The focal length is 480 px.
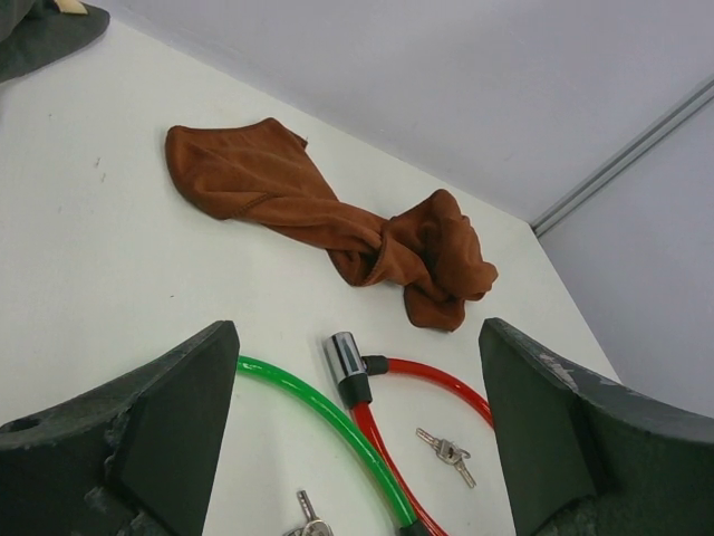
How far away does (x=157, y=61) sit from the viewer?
0.523 metres

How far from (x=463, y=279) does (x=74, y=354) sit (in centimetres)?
36.1

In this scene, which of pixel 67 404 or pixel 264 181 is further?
pixel 264 181

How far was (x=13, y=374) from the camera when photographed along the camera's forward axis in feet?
0.845

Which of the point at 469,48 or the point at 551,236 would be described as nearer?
the point at 469,48

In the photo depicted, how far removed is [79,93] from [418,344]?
388 millimetres

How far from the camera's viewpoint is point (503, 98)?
76.0 centimetres

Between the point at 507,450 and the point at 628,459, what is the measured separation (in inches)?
2.29

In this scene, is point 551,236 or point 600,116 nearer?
point 600,116

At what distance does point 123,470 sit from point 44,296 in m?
0.264

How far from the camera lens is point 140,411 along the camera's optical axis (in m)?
0.084

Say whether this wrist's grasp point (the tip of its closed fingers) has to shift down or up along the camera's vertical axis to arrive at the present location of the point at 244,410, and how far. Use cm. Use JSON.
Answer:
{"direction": "down", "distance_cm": 7.7}

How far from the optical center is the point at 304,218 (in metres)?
0.467

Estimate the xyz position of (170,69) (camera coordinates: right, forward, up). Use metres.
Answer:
(-0.205, 0.531, 0.218)

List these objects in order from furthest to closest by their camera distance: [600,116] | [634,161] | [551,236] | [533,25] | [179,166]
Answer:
[551,236]
[634,161]
[600,116]
[533,25]
[179,166]

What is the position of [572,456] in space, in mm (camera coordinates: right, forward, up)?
(38, 83, -33)

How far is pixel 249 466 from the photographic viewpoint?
30.5 centimetres

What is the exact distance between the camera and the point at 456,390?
473 mm

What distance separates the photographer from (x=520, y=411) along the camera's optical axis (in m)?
0.111

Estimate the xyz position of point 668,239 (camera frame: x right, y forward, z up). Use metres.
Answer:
(0.551, 0.835, 0.050)

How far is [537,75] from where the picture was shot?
0.739 meters

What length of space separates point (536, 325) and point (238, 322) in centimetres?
47.8

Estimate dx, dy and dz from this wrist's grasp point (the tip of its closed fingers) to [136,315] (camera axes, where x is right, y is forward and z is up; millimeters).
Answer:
(-148, 174, -13)

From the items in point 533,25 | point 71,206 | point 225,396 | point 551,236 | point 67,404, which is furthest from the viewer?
point 551,236

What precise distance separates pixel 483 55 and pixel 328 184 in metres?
0.319

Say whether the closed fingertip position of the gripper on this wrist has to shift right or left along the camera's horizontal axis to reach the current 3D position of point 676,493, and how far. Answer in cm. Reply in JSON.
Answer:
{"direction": "right", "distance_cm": 3.7}

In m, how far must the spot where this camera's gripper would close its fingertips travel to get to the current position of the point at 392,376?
0.302
